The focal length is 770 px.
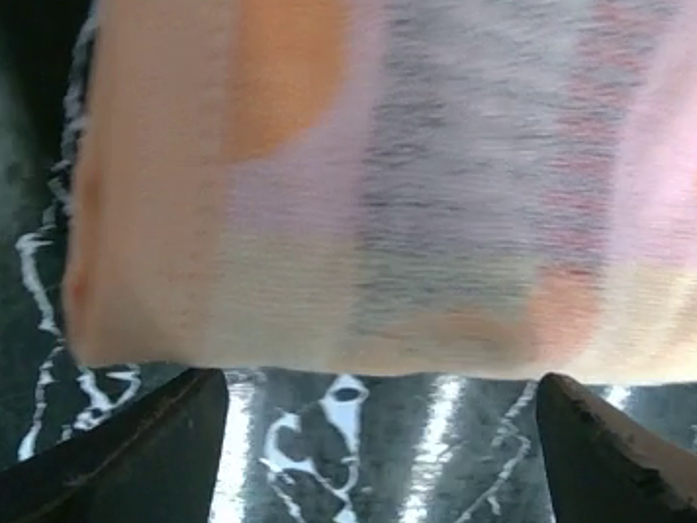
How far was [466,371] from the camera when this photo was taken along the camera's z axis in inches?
6.07

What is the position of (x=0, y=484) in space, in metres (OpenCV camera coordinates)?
(-0.039, 0.025, 0.088)

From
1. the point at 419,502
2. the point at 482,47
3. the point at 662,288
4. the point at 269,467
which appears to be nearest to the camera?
the point at 482,47

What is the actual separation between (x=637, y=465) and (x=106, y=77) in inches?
3.51

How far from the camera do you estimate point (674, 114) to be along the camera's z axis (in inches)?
6.03

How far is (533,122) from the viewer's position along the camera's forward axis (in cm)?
14.4

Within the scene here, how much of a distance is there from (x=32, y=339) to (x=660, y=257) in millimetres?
134

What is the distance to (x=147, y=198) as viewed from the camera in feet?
0.373

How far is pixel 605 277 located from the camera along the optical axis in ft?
0.528

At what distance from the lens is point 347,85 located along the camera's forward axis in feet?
0.400

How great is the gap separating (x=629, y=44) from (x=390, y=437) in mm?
112

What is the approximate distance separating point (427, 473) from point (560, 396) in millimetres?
87

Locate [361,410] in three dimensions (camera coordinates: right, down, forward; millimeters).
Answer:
(3, 37, 190)

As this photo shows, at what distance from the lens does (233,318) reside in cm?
12.7

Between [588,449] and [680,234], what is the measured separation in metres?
0.077

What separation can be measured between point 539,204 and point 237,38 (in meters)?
0.066

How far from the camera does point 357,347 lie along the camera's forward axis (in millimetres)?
140

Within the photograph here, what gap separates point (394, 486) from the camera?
210mm

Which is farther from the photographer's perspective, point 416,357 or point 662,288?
point 662,288

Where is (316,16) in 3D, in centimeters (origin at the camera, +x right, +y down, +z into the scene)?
(-0.5, -3.7, 11.7)

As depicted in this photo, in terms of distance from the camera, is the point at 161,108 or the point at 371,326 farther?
the point at 371,326

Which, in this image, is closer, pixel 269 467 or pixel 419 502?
pixel 269 467

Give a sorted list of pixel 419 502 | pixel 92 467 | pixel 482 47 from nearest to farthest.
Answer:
pixel 92 467 < pixel 482 47 < pixel 419 502
